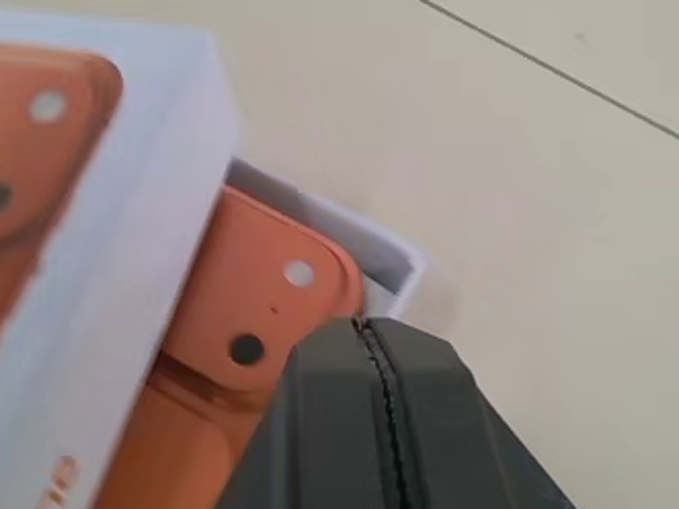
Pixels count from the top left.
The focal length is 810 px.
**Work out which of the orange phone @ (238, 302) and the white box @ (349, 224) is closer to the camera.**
The orange phone.

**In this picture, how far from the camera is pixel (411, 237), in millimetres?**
196 mm.

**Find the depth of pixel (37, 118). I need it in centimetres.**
14.1 cm.

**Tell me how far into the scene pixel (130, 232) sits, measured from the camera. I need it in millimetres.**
131 mm.

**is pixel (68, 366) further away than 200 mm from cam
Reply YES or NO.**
NO.

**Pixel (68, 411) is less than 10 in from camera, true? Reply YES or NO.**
YES.

